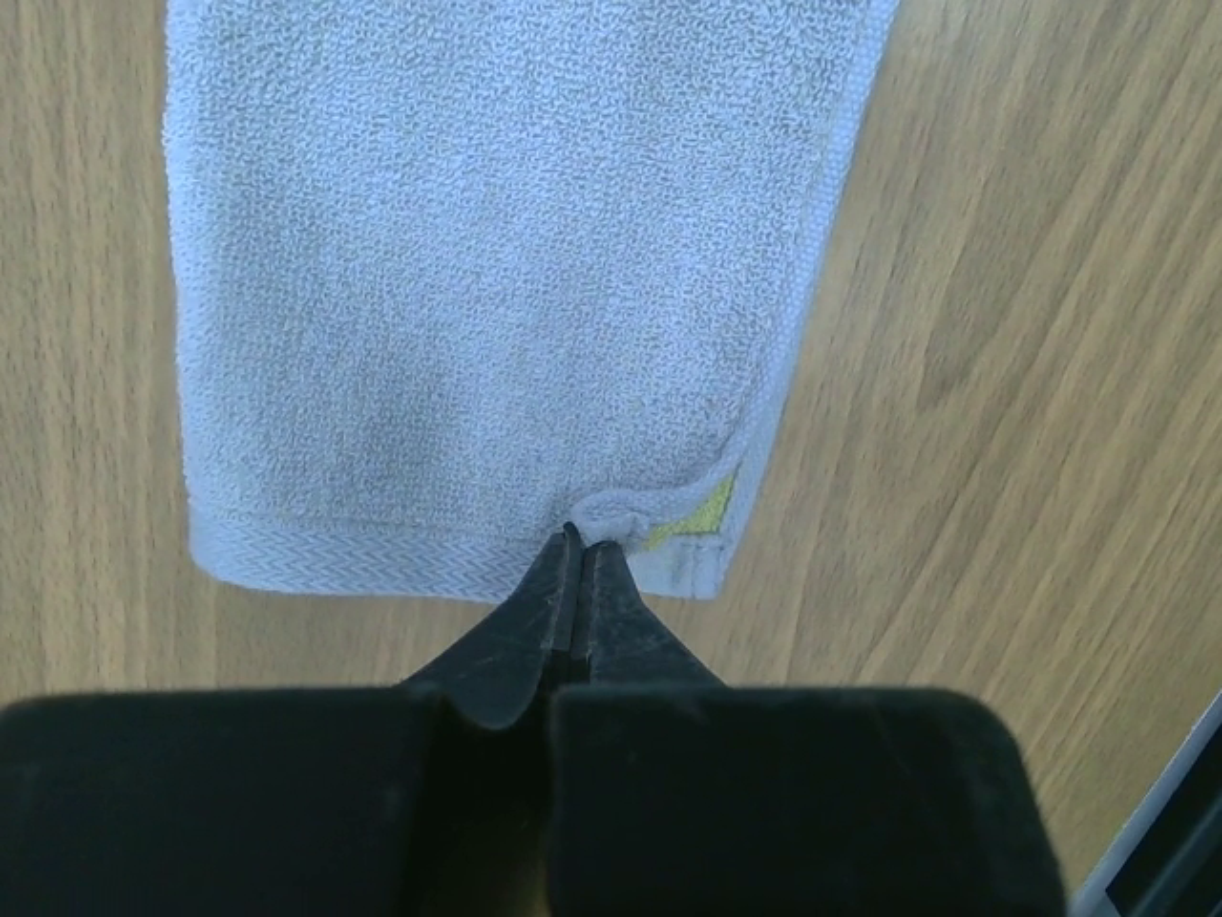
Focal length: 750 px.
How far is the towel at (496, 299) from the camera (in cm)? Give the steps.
Real span ≈ 12.6 cm
Edge pixels: (178, 299), (810, 299)
Span in the image = 810 - 178 = 632 px
Depth = focal length · real span / span in the image = 750 · 12.6 / 632 = 15.0 cm
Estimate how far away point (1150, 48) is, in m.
0.138
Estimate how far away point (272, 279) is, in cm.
14.4
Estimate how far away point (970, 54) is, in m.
0.138
